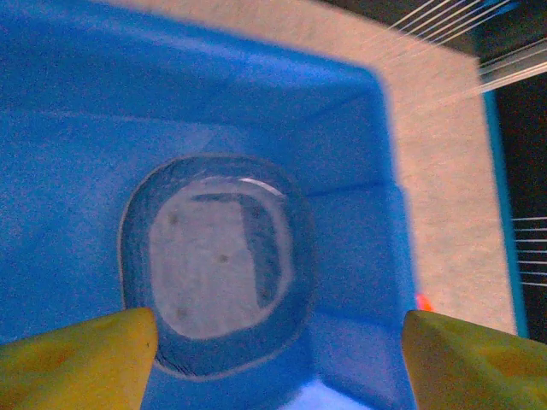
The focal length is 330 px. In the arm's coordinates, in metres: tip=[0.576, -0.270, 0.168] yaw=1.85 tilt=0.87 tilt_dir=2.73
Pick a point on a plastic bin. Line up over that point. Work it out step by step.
Plastic bin: pixel (78, 112)
Spot straight below the gripper: (144, 288)
Gap right in the picture ≈ -0.045 m
Gap up in the picture ≈ 0.101 m
Picture right, in the arm's axes = (cos(yaw), sin(yaw)) = (cos(1.85), sin(1.85)) = (-0.276, 0.961)
Picture up, in the arm's axes = (-sin(yaw), cos(yaw)) = (-0.961, -0.276)
Move = gap right * picture right + gap up * picture up = -0.045 * (-0.276, 0.961) + 0.101 * (-0.961, -0.276) = (-0.085, -0.071) m
Target = tip + move = (0.576, -0.270) + (-0.085, -0.071) = (0.491, -0.341) m
Distance to move = sqrt((-0.085)^2 + (-0.071)^2) = 0.111 m
Lined up before moving (within 0.02 m)? 0.111 >= 0.02, so no
